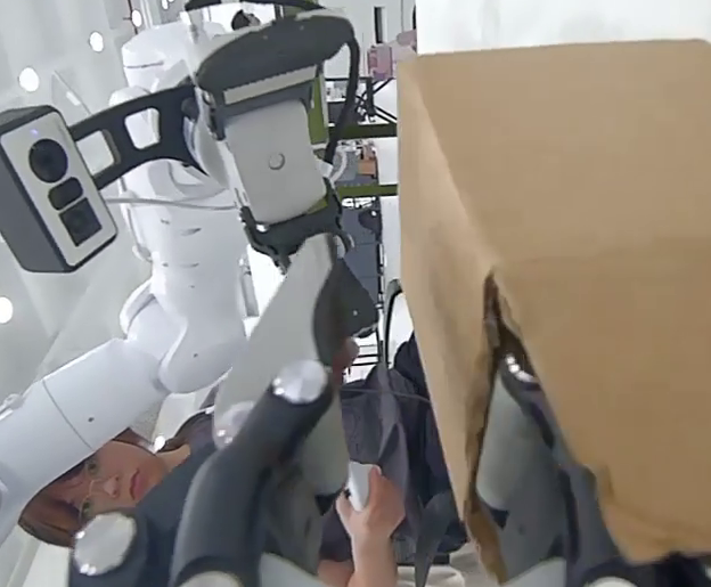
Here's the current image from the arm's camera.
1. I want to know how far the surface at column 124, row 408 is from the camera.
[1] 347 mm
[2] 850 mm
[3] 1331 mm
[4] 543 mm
4
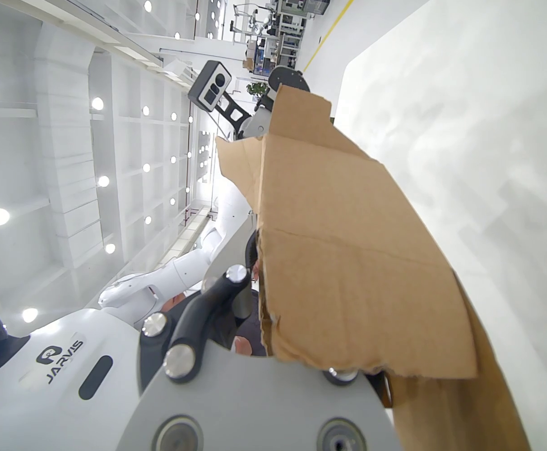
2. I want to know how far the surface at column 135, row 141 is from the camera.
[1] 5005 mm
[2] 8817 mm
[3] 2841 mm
1
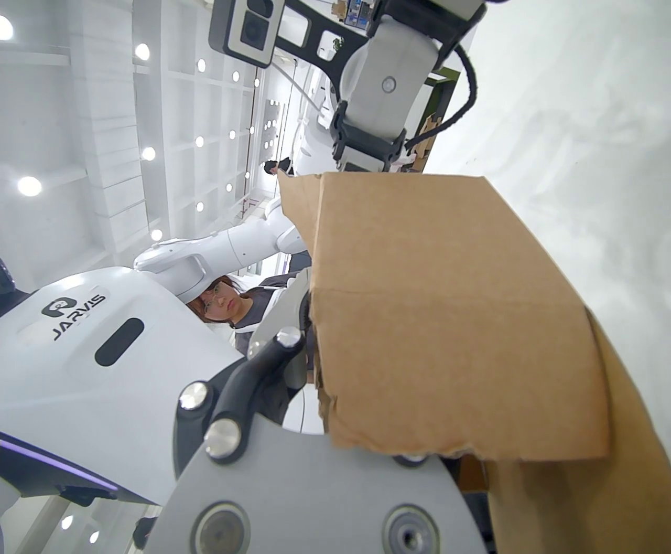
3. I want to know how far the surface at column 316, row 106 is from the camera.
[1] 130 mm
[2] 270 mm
2
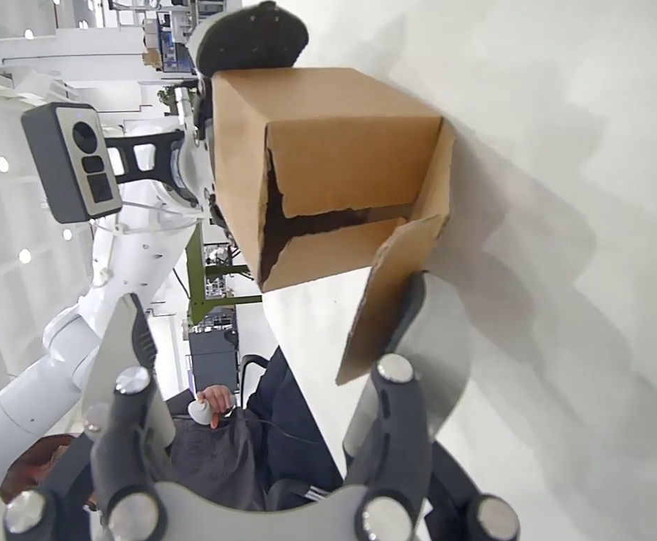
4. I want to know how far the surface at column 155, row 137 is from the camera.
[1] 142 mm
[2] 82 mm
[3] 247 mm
3
